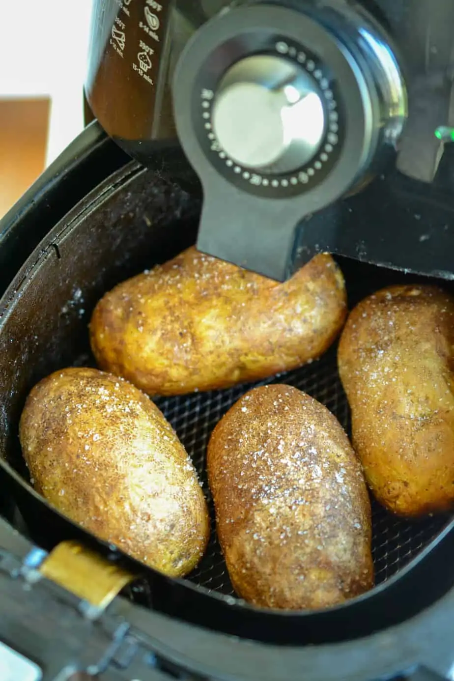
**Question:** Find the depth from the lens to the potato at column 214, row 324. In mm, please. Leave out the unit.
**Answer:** 513

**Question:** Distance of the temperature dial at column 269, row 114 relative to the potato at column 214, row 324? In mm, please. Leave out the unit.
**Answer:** 182

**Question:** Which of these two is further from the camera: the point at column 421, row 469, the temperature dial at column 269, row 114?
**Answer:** point at column 421, row 469

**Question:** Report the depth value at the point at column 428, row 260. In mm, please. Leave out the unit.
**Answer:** 407

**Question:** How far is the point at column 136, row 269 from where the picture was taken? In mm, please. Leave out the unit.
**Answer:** 549

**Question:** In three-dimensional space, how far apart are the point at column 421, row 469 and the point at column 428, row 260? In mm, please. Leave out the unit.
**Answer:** 103

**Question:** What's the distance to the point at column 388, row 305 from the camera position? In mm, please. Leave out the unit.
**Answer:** 503

